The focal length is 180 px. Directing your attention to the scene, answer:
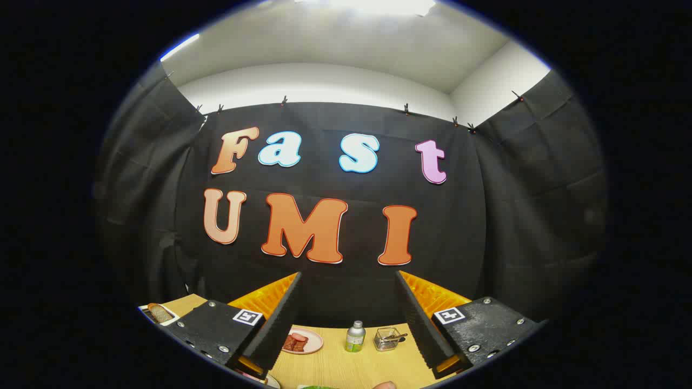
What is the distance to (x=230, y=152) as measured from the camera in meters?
0.81

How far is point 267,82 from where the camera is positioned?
147.3 centimetres

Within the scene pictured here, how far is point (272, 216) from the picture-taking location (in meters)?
0.71

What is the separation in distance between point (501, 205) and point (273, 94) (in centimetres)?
224.9

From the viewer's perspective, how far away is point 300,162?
78.6 centimetres

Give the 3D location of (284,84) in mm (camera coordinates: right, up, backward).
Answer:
(-760, 1536, -1490)

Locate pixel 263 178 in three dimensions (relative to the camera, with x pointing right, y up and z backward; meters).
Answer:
(-0.419, 0.126, -0.766)

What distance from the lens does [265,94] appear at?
1.43 m

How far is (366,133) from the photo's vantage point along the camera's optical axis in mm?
856

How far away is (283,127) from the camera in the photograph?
0.86 meters

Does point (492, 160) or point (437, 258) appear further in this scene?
point (492, 160)

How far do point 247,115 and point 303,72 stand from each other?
1375 mm

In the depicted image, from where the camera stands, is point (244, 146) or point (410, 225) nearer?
point (410, 225)

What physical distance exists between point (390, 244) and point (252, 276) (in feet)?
2.11

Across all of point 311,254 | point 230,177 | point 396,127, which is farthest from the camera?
point 396,127

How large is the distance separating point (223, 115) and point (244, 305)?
146.6 cm

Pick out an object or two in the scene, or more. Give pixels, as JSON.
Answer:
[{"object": "leafy greens", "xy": [319, 388]}]

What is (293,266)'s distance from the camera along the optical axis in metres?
0.67
